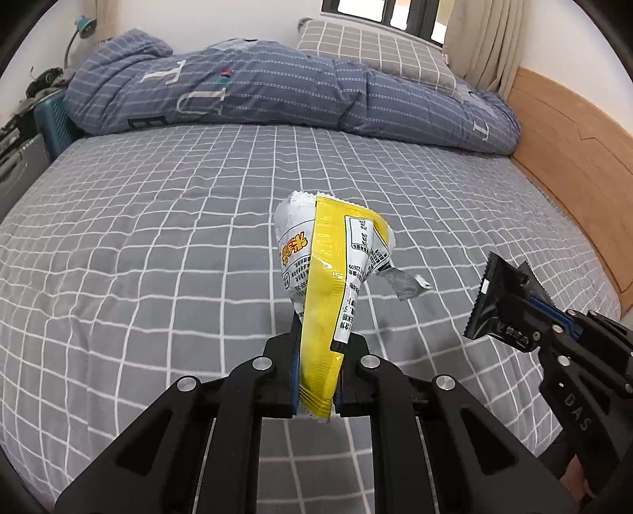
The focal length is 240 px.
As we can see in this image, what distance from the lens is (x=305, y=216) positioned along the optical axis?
0.362 ft

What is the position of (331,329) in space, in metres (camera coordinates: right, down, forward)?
(0.006, 0.024, 0.081)

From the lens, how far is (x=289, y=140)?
54.5cm

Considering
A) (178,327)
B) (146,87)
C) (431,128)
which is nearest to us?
(178,327)

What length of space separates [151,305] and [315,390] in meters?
0.20

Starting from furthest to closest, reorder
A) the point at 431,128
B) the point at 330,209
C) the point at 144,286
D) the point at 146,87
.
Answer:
the point at 431,128 → the point at 146,87 → the point at 144,286 → the point at 330,209

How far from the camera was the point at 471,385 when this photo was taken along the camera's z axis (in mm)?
186

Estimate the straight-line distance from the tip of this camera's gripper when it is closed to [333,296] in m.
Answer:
0.05

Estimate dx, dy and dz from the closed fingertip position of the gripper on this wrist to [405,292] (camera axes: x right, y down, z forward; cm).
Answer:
(5.6, -1.5, 1.1)

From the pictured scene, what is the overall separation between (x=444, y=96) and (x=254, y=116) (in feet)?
2.12

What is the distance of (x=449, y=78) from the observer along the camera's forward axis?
60.2cm

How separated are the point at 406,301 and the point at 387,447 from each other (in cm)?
22.8

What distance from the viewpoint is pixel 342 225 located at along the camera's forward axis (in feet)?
0.35

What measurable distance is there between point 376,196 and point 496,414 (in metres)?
0.37

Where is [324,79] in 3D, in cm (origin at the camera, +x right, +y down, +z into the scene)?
(2.8, -48.4, 52.2)

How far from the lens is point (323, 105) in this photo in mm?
569

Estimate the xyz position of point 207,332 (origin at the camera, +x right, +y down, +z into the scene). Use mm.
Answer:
(-97, 66, 199)

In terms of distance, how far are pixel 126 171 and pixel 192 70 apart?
1.160 ft

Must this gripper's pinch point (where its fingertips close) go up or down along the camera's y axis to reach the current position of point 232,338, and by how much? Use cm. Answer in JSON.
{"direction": "down", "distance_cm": 3.6}

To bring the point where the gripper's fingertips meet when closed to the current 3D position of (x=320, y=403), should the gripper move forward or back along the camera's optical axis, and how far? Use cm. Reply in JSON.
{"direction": "back", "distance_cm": 5.7}

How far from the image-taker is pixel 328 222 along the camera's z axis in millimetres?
106

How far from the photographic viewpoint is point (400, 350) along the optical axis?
21.4cm

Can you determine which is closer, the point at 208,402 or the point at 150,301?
the point at 208,402

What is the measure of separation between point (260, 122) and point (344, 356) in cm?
68.7

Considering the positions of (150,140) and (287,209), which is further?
(150,140)

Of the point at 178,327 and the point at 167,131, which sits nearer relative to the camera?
the point at 178,327

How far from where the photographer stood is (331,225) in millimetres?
105
